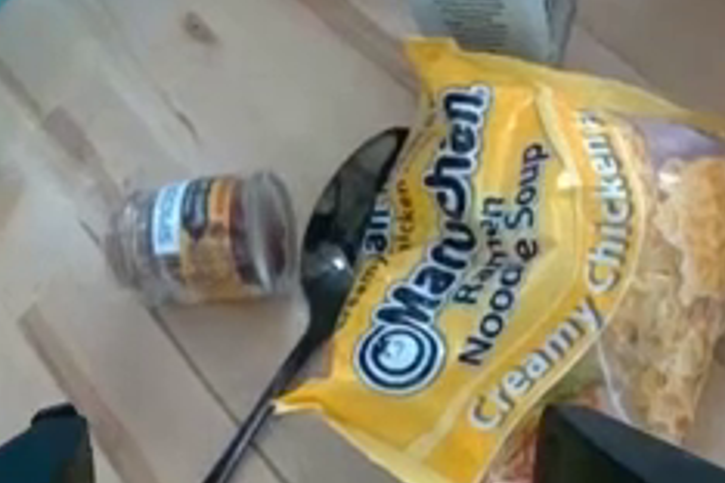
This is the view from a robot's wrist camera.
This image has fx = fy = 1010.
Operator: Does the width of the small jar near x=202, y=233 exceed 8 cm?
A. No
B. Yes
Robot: A
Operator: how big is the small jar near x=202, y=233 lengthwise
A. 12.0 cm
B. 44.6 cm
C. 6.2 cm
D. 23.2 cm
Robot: C
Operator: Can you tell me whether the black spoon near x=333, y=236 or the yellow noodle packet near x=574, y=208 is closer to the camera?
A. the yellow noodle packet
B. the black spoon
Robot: A
